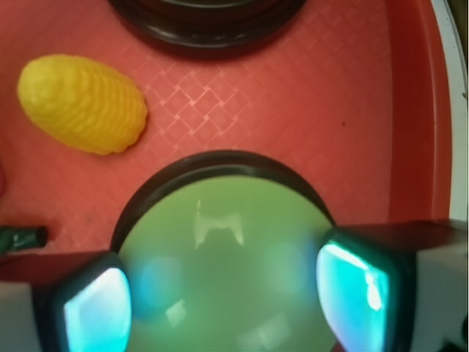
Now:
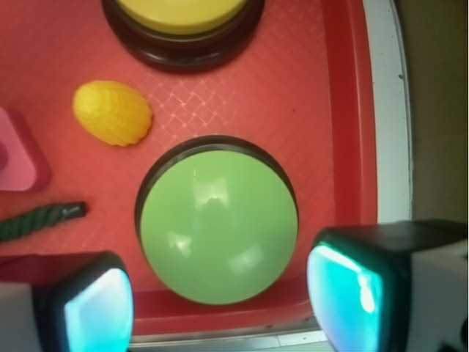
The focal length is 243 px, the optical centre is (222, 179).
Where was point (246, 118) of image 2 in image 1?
[278, 129]
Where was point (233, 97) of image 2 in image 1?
[263, 98]
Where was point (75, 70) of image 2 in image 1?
[50, 45]
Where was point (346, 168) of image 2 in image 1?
[409, 209]
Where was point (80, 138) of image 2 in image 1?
[47, 138]
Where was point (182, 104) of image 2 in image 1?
[191, 102]
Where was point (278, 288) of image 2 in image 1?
out of view
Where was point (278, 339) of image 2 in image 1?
out of view
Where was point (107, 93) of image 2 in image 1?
[70, 73]
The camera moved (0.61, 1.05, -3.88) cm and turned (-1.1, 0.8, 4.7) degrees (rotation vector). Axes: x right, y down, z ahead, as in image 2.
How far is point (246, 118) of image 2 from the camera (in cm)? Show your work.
Match in image 1: (278, 129)
Lens distortion: small
Corrected for the turn = (278, 129) rotated by (1.1, -0.8, -4.7) degrees = (270, 120)
Parallax in x = 270 - 246 = 24 px
Pixels from centre = 270 - 222 = 48 px
Depth = (focal length × move right - pixels from centre × move ahead) / parallax = (243 × 0.61 - 48 × (-3.88)) / 24 = (148.23 - (-186.24)) / 24 = 334.47 / 24 = 13.9 cm
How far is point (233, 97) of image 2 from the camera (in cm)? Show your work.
Match in image 1: (263, 98)
Lens distortion: small
Corrected for the turn = (263, 98) rotated by (1.1, -0.8, -4.7) degrees = (253, 90)
Parallax in x = 253 - 233 = 20 px
Pixels from centre = 253 - 222 = 31 px
Depth = (focal length × move right - pixels from centre × move ahead) / parallax = (243 × 0.61 - 31 × (-3.88)) / 20 = (148.23 - (-120.28)) / 20 = 268.51 / 20 = 13.4 cm
